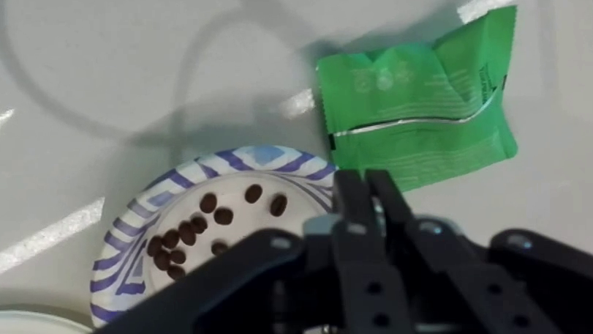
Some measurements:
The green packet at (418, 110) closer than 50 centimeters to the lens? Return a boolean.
True
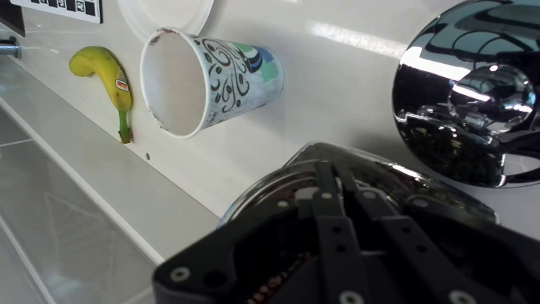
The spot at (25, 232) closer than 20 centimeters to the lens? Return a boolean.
False
